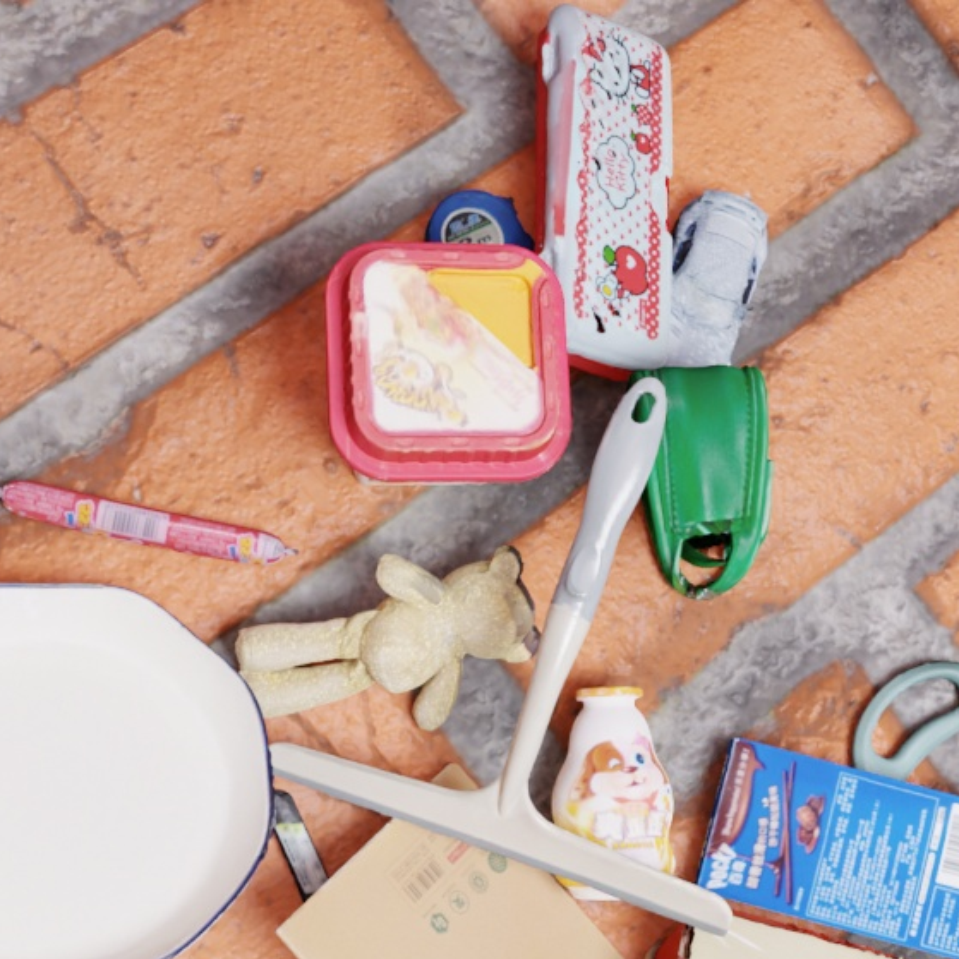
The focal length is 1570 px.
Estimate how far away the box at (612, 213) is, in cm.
84.1
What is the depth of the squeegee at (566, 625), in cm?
74.2
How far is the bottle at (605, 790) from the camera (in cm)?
81.3
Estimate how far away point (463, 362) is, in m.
0.73
